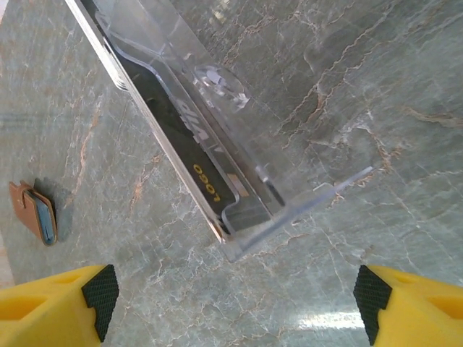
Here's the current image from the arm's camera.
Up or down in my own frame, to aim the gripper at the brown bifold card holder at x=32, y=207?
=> down
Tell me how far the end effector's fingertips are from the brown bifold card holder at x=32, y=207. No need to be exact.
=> 16 inches
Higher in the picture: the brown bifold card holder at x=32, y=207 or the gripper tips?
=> the brown bifold card holder at x=32, y=207
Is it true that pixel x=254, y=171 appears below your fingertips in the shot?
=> no
